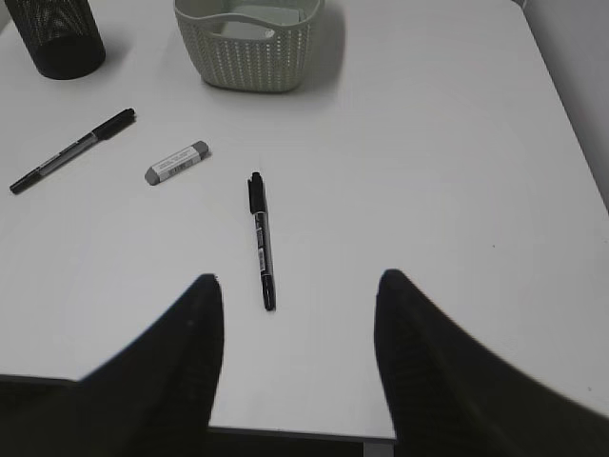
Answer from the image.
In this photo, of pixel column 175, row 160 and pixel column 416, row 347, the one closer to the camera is pixel column 416, row 347.
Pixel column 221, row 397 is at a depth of 13 inches.
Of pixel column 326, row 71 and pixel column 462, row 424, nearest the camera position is pixel column 462, row 424.
